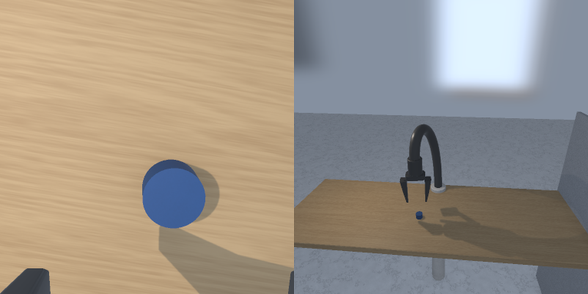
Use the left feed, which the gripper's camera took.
gripper tip distance to the cylinder:
8 cm
